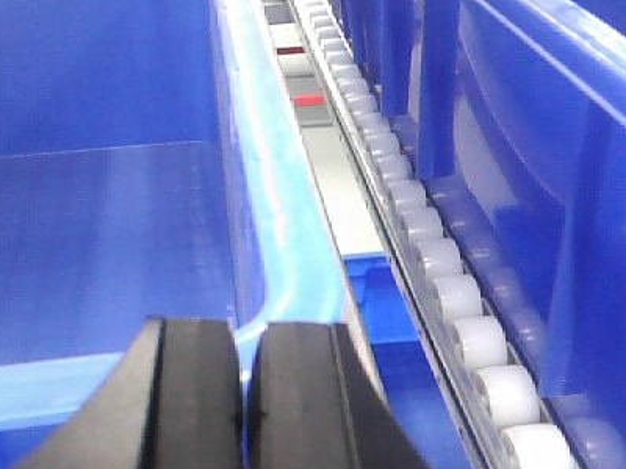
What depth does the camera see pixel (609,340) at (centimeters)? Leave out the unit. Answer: 30.9
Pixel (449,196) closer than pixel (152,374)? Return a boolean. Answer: False
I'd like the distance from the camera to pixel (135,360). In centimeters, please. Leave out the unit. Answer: 10.3
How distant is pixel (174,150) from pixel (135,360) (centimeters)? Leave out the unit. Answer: 44.7
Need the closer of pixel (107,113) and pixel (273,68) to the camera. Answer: pixel (273,68)
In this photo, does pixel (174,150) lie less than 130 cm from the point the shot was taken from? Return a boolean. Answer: True
